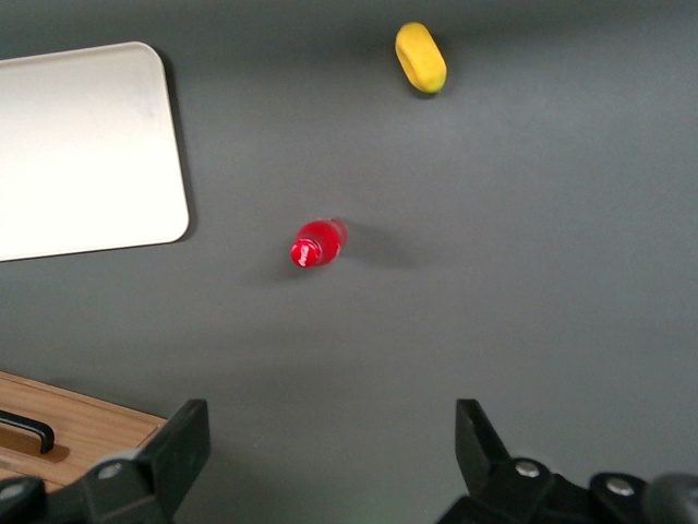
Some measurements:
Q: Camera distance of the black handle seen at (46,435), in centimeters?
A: 52.8
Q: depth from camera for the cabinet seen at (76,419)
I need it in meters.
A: 0.597
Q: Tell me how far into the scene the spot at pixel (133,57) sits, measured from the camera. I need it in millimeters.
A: 564
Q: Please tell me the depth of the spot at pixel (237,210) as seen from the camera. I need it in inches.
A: 23.2
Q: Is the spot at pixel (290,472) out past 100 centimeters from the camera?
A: no
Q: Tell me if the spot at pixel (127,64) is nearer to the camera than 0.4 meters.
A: no
